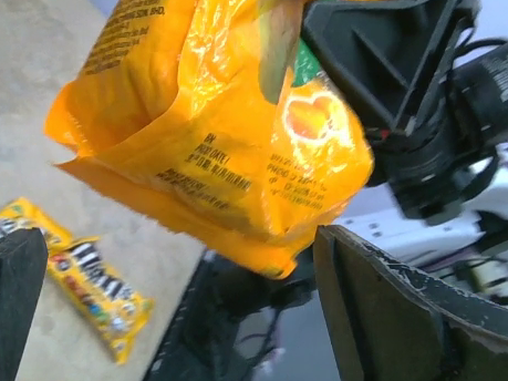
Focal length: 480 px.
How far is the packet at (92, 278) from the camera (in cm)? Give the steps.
Physical span: about 10.2 cm
Edge pixels: (67, 246), (135, 333)
Span in the image = sqrt((135 - 67)^2 + (333 - 246)^2) = 110 px
Depth = focal length * physical span / span in the image = 480 * 10.2 / 110 = 44.5 cm
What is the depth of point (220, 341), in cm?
53.8
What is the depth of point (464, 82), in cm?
30.0
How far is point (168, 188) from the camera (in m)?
0.15
